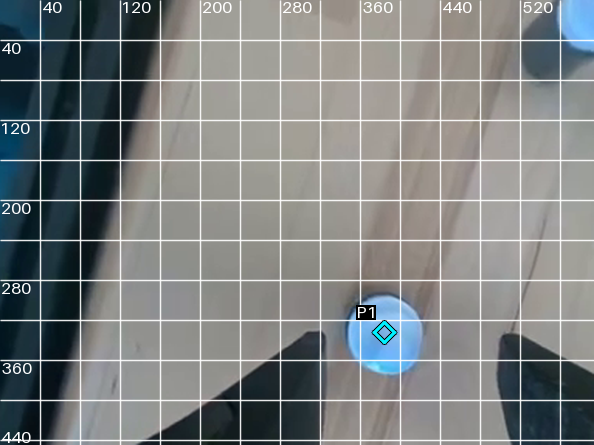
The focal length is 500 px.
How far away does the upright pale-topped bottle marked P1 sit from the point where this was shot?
10.2 cm
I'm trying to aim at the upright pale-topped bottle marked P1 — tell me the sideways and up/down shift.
left: 0.7 cm and up: 1.0 cm
